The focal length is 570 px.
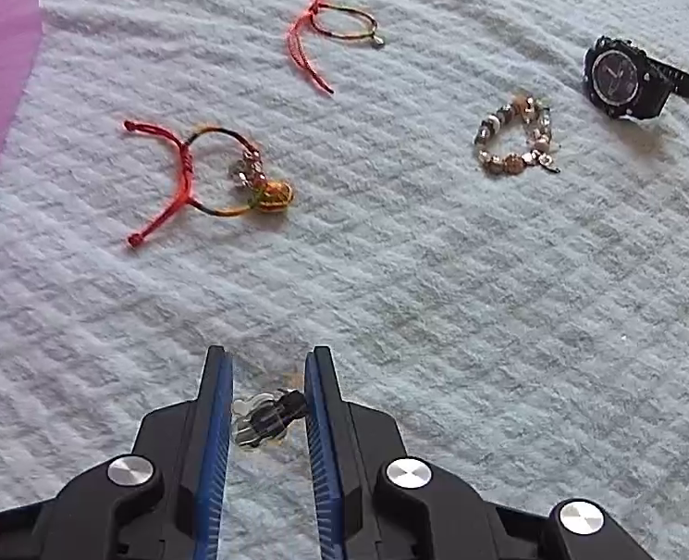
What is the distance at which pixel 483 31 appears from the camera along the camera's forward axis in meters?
0.398

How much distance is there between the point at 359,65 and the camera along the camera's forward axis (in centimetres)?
34.7

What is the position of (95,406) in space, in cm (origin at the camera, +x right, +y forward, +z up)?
(-9.6, 20.5, -5.2)

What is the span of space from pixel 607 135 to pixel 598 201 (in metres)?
0.065

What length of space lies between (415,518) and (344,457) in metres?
0.017

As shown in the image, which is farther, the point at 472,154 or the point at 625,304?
the point at 472,154

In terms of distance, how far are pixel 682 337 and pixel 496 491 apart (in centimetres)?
14.2

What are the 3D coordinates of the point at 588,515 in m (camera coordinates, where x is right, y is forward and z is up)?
(0.037, 0.074, -0.035)

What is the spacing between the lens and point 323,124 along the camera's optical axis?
0.311m

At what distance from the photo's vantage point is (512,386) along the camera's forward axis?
240mm

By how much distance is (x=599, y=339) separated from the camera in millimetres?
257

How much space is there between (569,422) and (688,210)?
0.604ft

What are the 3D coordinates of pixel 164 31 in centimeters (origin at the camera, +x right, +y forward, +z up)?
(-12.0, 34.3, 16.8)

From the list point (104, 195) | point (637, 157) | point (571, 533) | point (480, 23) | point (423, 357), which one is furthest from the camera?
point (480, 23)

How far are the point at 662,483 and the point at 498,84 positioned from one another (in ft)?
0.880

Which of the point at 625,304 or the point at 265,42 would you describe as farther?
the point at 265,42

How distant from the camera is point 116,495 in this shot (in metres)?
0.072

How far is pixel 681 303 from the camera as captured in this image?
0.910 ft

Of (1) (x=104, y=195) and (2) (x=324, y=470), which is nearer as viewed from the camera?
(2) (x=324, y=470)

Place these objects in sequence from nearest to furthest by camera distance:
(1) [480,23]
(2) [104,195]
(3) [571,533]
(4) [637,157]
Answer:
(3) [571,533], (2) [104,195], (4) [637,157], (1) [480,23]

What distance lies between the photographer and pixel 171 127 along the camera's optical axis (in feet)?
0.969

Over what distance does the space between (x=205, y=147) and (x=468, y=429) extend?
0.636ft

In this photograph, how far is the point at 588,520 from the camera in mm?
72
